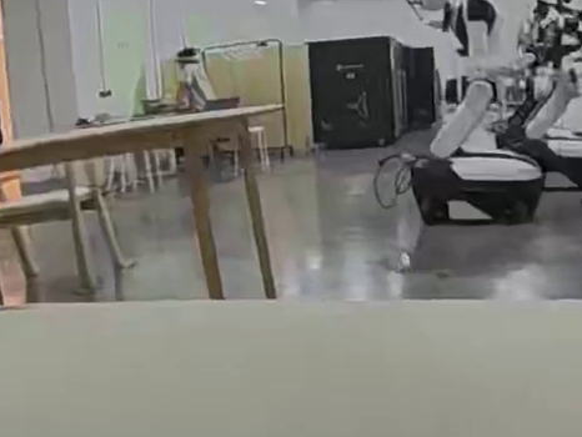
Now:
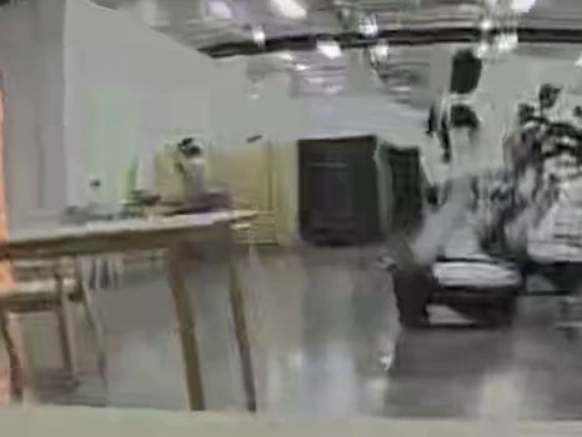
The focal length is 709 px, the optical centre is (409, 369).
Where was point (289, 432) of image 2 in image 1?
[312, 316]
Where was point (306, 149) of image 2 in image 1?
[318, 52]
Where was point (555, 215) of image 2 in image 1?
[574, 111]
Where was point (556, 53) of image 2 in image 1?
out of view
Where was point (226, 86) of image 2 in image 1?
out of view
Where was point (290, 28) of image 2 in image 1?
out of view
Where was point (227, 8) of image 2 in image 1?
out of view
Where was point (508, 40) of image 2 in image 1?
out of view
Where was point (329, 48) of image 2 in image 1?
out of view
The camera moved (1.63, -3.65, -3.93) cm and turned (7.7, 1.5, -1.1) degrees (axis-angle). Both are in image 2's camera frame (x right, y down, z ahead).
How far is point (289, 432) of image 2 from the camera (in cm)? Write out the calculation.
Match in image 1: (312, 316)
Lens distortion: small
With the camera's turn undone = (312, 316) rotated by (-7.7, -1.5, 1.1) degrees = (293, 409)
Disparity in y = 409 − 432 = -23 px
Pixels from centre = 409 − 369 = 40 px
Depth = (focal length × move down − pixels from centre × move ahead) ÷ disparity = (709 × (-3.65) − 40 × (-3.93)) ÷ (-23) = (-2587.85 − (-157.2)) ÷ (-23) = -2430.65 ÷ (-23) = 105.7 cm
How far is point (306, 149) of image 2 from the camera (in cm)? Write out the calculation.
Match in image 1: (318, 52)
Lens distortion: too large to triangulate
Depth ≈ 787.2 cm
